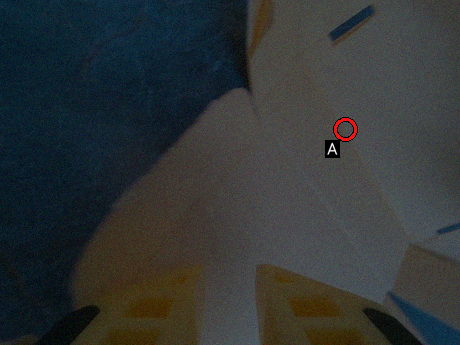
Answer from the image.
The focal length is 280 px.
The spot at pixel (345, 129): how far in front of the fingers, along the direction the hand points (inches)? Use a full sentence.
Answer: The spot at pixel (345, 129) lies ahead of the gripper tips, along the gripper axis, by 3 inches.
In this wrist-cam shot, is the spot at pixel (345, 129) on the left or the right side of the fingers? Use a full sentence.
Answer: In this image, the spot at pixel (345, 129) sits on the gripper's right.
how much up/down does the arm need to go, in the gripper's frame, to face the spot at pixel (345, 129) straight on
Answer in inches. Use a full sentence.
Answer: According to the wrist camera, the spot at pixel (345, 129) sits relative to the claw's center line at 1 inch up.
